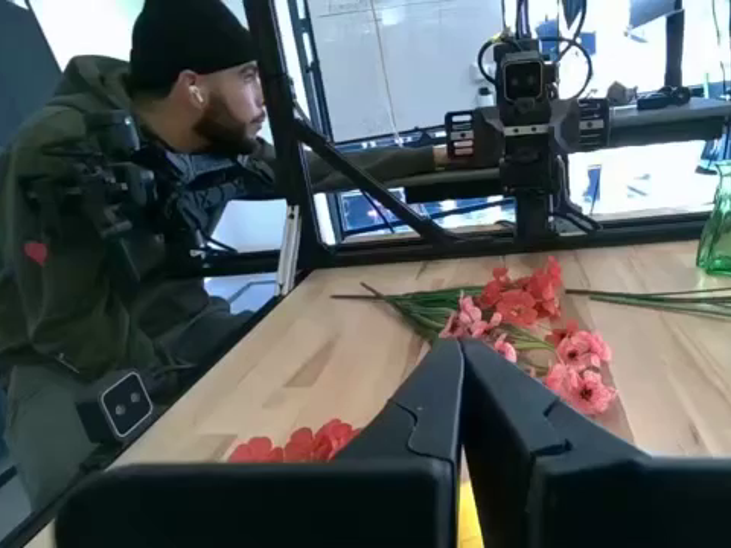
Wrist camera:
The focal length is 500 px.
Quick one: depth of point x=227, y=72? 715 mm
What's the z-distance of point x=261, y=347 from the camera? 573 mm
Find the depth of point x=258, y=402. 464 mm
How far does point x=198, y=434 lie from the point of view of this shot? 435 mm
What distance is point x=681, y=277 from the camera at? 544 mm
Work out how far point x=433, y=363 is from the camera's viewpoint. 89 mm
